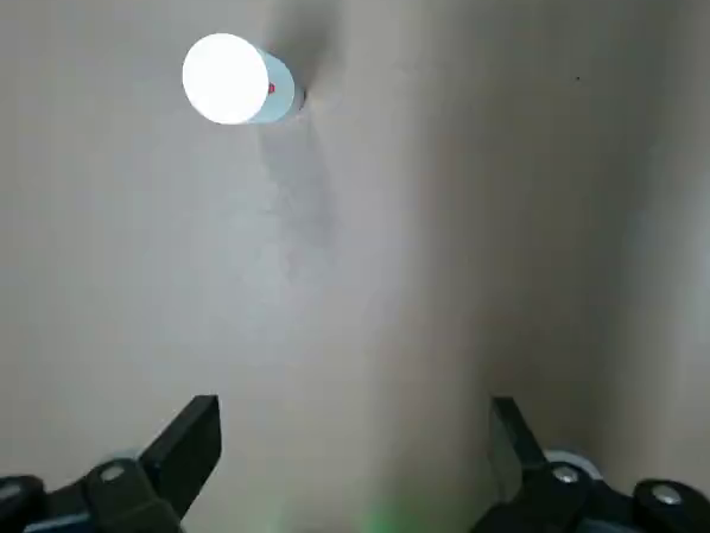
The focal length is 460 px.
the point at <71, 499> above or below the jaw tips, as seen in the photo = below
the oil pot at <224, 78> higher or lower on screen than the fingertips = higher
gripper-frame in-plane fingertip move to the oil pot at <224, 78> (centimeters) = left 10.3, up 15.0
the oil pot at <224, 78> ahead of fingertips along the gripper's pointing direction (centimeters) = 17.7
